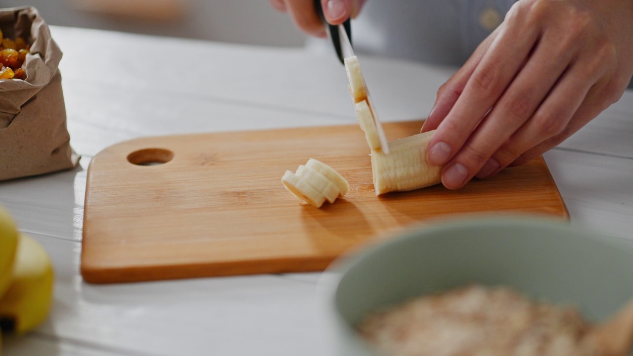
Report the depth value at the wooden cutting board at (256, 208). around 0.555m
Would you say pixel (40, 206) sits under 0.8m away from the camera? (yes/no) yes
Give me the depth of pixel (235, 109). around 0.710m
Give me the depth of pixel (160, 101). around 0.727m
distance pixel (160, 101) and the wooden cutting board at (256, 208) around 0.206m
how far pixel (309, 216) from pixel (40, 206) around 0.164m
